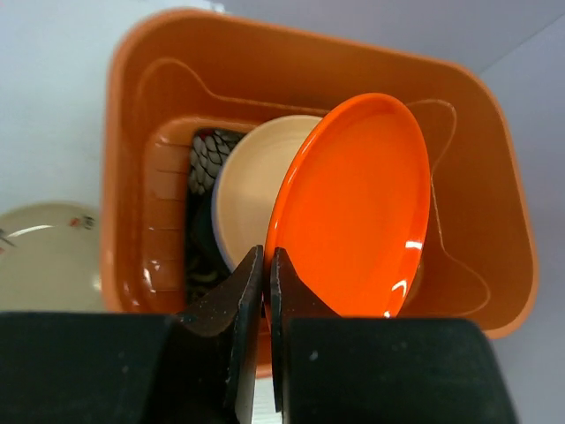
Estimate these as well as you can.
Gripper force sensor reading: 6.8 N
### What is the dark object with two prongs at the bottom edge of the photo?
A robotic gripper

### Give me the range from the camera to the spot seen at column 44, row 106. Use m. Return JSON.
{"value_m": 0.370}

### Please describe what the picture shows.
The picture shows a dark gripper holding a bright orange dish above an orange bin that contains a pale dish and some dark patterned material, with another pale dish partly visible on the left.

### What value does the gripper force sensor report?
The gripper force sensor reports 6.8 N.

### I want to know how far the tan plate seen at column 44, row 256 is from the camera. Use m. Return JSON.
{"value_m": 0.336}

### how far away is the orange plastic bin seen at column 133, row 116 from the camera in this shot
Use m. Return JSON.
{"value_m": 0.281}

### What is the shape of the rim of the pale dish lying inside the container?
The rim of the pale dish is round.

